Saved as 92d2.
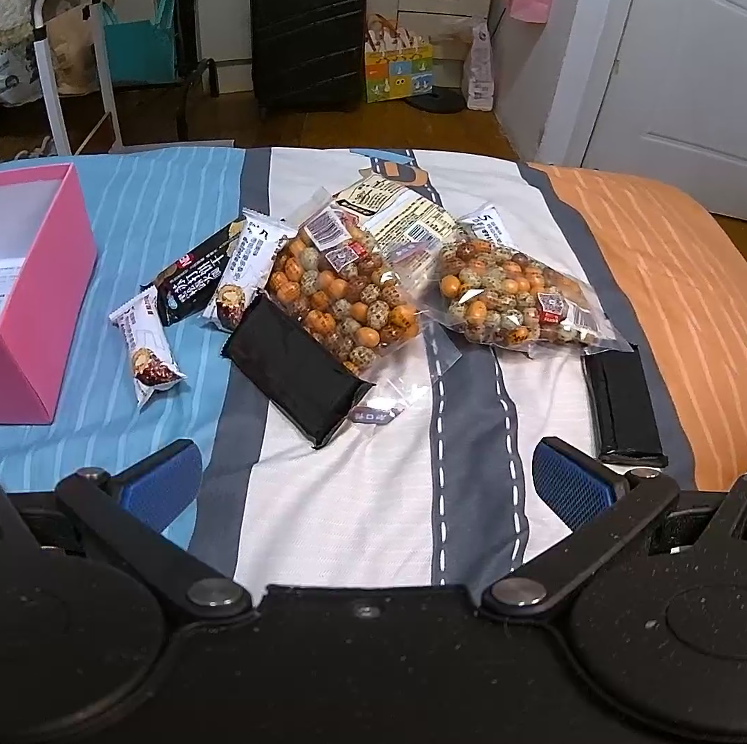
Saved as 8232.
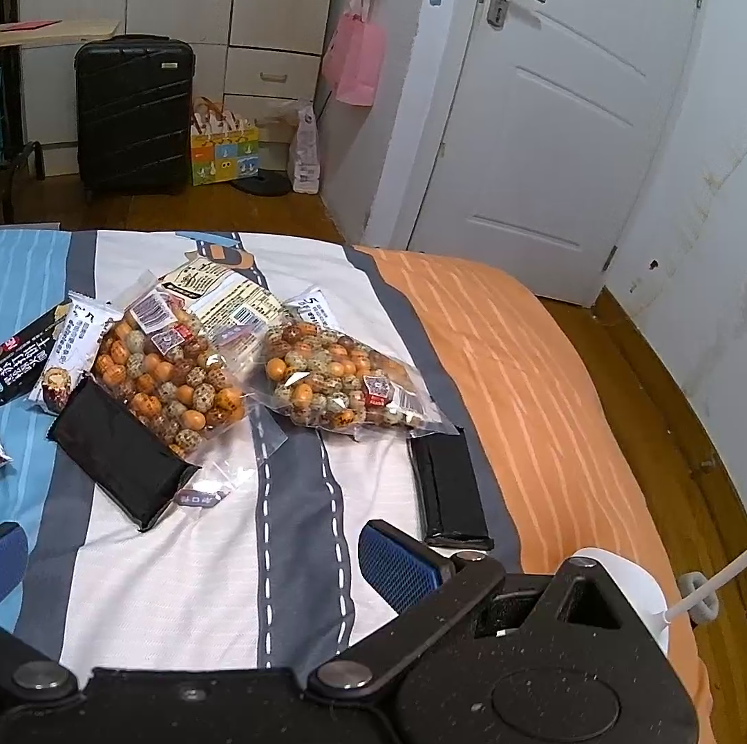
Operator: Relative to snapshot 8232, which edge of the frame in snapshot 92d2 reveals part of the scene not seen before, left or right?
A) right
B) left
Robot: B) left
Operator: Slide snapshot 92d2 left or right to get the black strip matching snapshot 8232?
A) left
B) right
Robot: A) left
